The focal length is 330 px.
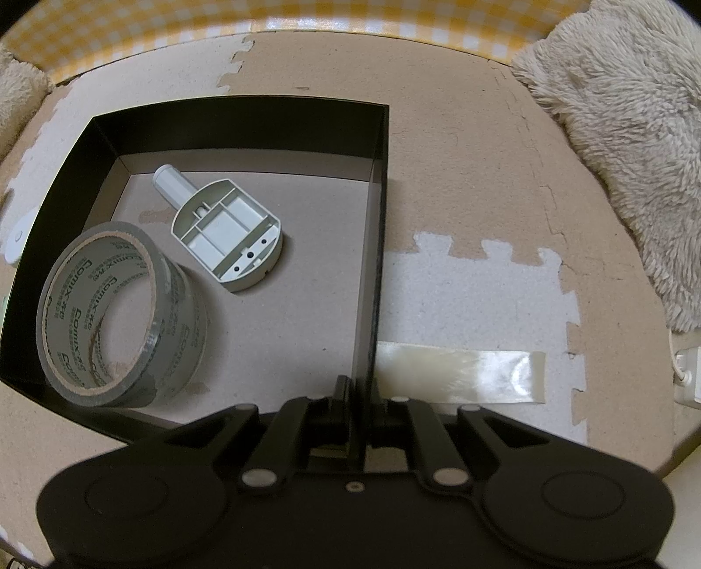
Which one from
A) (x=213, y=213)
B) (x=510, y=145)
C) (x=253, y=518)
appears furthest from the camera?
(x=510, y=145)

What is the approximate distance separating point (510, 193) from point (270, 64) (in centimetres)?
26.1

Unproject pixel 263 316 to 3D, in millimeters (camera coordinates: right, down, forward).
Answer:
(-54, 8, 180)

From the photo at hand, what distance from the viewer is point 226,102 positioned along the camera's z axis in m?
0.147

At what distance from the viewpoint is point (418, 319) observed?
190 millimetres

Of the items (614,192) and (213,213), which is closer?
(213,213)

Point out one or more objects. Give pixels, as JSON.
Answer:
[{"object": "black box", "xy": [378, 228]}]

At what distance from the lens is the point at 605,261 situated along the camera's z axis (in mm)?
221

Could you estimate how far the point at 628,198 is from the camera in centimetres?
21.4

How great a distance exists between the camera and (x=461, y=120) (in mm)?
249

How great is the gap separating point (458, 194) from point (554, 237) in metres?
0.087

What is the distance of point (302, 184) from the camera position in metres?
0.207

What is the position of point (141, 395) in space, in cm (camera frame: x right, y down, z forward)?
(-10.0, 4.3, 12.1)

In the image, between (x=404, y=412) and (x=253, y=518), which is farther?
(x=404, y=412)

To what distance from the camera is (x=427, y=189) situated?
219 millimetres

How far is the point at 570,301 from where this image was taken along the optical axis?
0.205m

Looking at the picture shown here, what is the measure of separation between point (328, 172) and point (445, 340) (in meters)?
0.132

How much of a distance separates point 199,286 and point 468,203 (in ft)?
0.626
